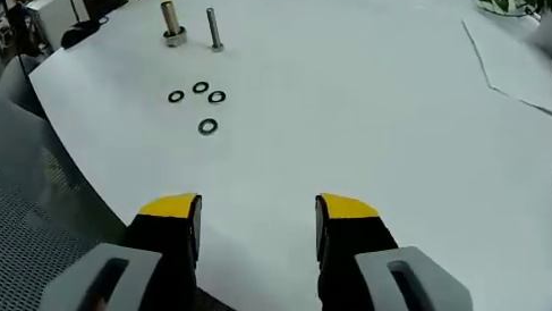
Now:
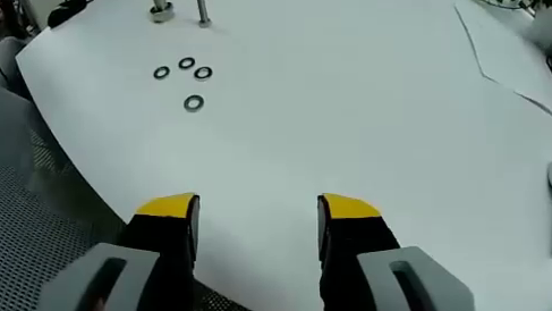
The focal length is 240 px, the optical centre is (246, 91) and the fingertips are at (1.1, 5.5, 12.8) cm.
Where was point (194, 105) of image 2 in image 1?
[208, 129]
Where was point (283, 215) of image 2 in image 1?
[287, 228]
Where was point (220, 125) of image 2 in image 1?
[233, 147]
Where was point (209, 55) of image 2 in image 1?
[222, 78]
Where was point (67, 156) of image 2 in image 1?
[80, 171]
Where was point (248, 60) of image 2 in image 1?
[261, 84]
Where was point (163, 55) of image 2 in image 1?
[177, 79]
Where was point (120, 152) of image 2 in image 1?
[134, 172]
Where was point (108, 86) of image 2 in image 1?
[122, 109]
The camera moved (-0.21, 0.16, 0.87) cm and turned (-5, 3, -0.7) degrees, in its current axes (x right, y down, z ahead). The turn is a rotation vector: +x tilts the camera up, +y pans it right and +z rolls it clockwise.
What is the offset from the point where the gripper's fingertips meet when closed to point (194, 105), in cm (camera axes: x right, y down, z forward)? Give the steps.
Match in image 1: (208, 129)
Lens distortion: small
With the camera's turn undone = (208, 129) rotated by (5, -3, 0.7) degrees = (195, 107)
Shift in y = 107 - 105 = 2 px, too small to triangulate
Estimated depth ≈ 21.4 cm
Right of the camera ≈ -4.8 cm
Down from the camera ≈ 1.3 cm
From the fingertips = (right, down, depth) - fingertips = (-4.8, 1.3, 21.4) - (1.1, 5.5, 12.8) = (-5.9, -4.2, 8.6) cm
Between the fingers? no
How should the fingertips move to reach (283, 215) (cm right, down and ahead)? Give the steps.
Match in image 1: (287, 228)
Lens distortion: too large to triangulate
Estimated depth ≈ 14.4 cm
Right of the camera ≈ 2.5 cm
Down from the camera ≈ 8.3 cm
From the fingertips = (right, down, depth) - fingertips = (2.5, 8.3, 14.4) - (1.1, 5.5, 12.8) = (1.4, 2.8, 1.6) cm
Between the fingers? no
